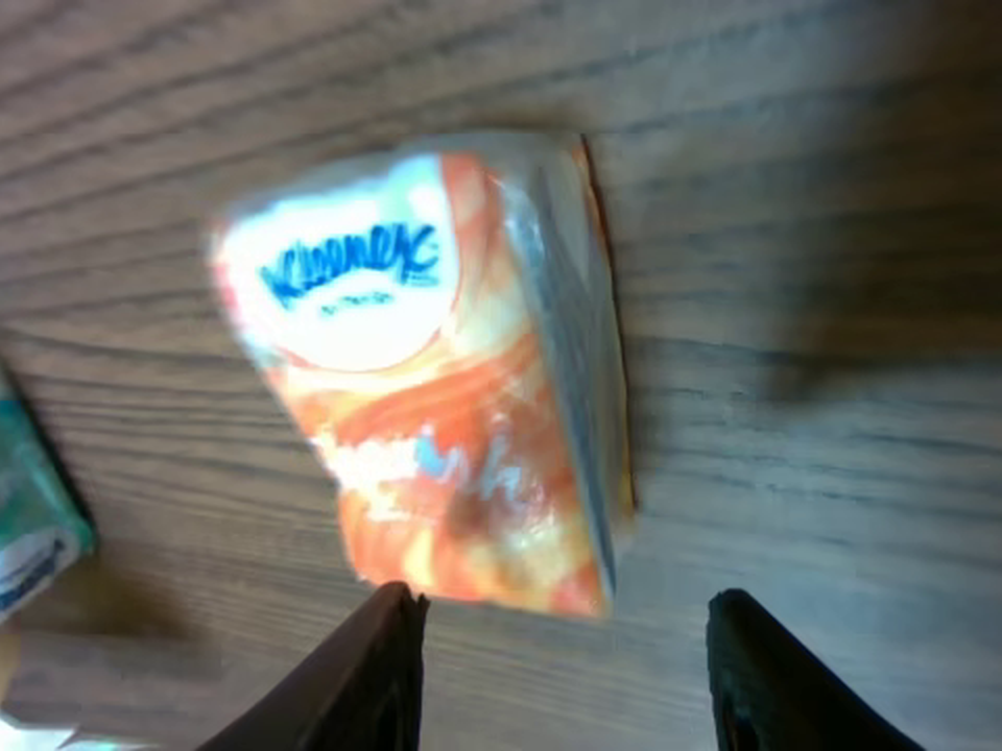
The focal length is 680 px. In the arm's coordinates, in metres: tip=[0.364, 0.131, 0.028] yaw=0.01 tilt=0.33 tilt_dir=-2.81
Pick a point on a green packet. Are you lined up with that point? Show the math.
Green packet: at (7, 533)
Going straight down, the gripper lands at: (608, 554)
Error right in the image ~ -0.168 m
Error up in the image ~ -0.050 m (measured parallel to the ground, though from here the point appears above the landing spot)
Image right, in the arm's axes = (cos(yaw), sin(yaw)) = (cos(0.01), sin(0.01)) = (1.000, 0.010)
Image up, in the arm's axes = (-sin(yaw), cos(yaw)) = (-0.010, 1.000)
Move = error right * image right + error up * image up = -0.168 * (1.000, 0.010) + (-0.050) * (-0.010, 1.000) = (-0.168, -0.052) m
Target = tip + move = (0.364, 0.131) + (-0.168, -0.052) = (0.196, 0.079) m
Length of the move = sqrt((-0.168)**2 + (-0.052)**2) = 0.176 m
Lined up (within 0.02 m)? 0.176 >= 0.02, so no
